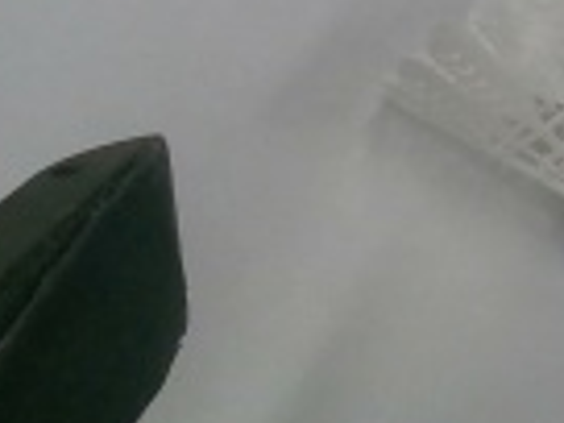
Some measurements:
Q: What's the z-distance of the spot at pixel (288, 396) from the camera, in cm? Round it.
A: Approx. 19 centimetres.
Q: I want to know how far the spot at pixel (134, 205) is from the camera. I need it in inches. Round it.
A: Approx. 3 inches.
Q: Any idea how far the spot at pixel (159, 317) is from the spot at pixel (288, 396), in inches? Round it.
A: Approx. 4 inches.
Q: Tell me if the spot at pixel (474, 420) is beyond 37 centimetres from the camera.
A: No.
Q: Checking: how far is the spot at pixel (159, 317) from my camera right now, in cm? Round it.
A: Approx. 9 centimetres.
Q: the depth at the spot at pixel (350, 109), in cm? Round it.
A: Approx. 22 centimetres.
